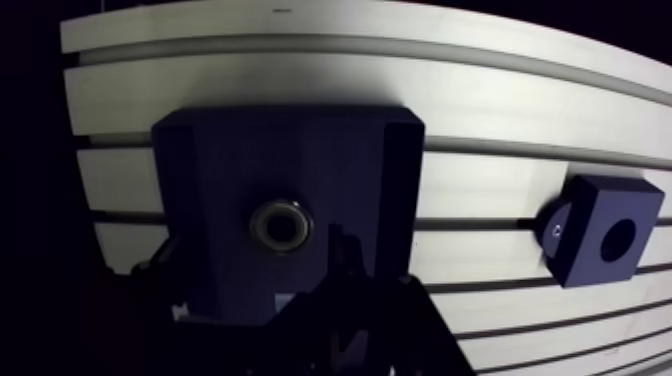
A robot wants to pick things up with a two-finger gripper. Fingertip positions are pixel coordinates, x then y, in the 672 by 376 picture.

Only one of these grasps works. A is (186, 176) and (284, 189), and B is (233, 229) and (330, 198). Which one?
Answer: B

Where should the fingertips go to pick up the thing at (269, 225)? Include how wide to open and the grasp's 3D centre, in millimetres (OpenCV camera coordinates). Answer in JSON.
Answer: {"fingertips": [[234, 210], [331, 229]], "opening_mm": 54, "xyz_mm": [-27, 12, 208]}

